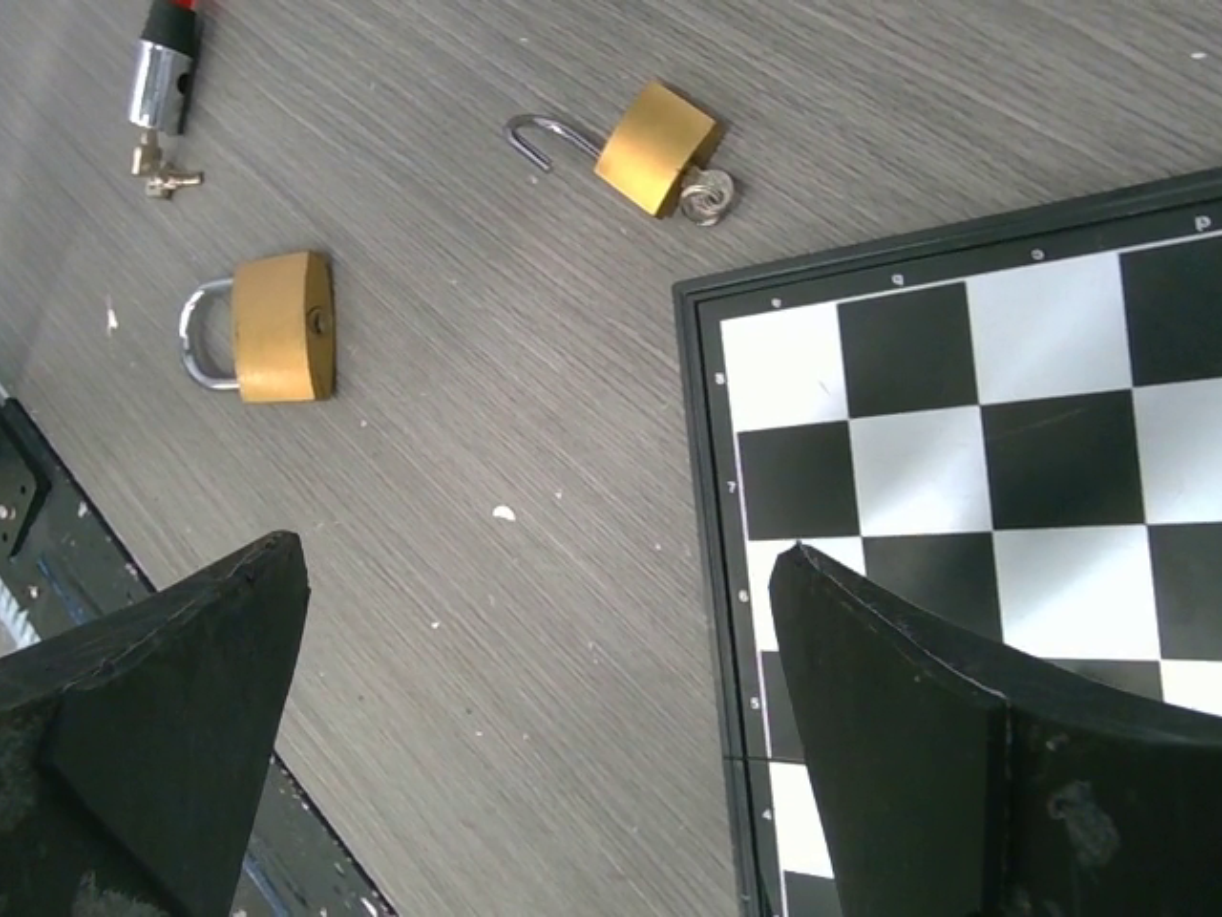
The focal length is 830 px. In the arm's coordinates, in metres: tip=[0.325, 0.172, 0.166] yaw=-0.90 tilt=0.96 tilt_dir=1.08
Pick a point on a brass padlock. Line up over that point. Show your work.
Brass padlock: pixel (283, 310)
Going straight down, the gripper lands at: (749, 502)
Error right in the image ≈ -0.212 m
Error up in the image ≈ 0.076 m
Image right, in the arm's axes = (cos(yaw), sin(yaw)) = (cos(-0.90), sin(-0.90)) = (0.622, -0.783)
Image up, in the arm's axes = (-sin(yaw), cos(yaw)) = (0.783, 0.622)
Move = error right · image right + error up · image up = -0.212 · (0.622, -0.783) + 0.076 · (0.783, 0.622) = (-0.072, 0.213) m
New position = tip + move = (0.325, 0.172) + (-0.072, 0.213) = (0.253, 0.385) m
Distance to move = √((-0.072)² + 0.213²) = 0.225 m
Lined up before moving (within 0.02 m)? 0.225 ≥ 0.02, so no
